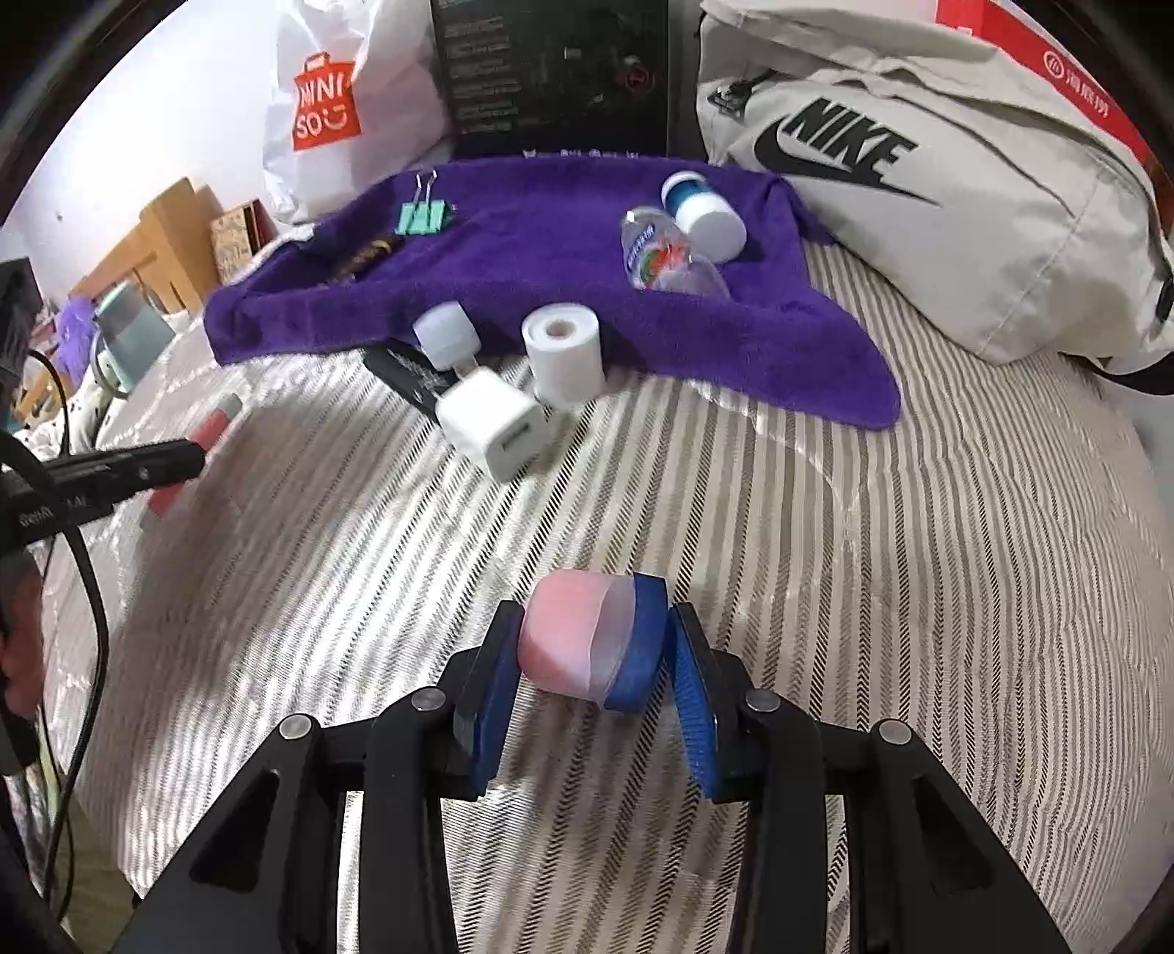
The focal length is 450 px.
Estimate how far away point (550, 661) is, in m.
0.106
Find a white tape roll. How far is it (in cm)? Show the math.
Location: (560, 336)
Opposite edges: (531, 363), (599, 346)
Size in the image = √((599 - 531)² + (363 - 346)²) = 70 px
Real size ≈ 2.6 cm
Depth = focal length × real size / size in the image = 450 × 2.6 / 70 = 16.7 cm
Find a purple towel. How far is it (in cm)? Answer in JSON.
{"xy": [532, 236], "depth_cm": 25.4}
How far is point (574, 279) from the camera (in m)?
0.223
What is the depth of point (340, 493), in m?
0.162
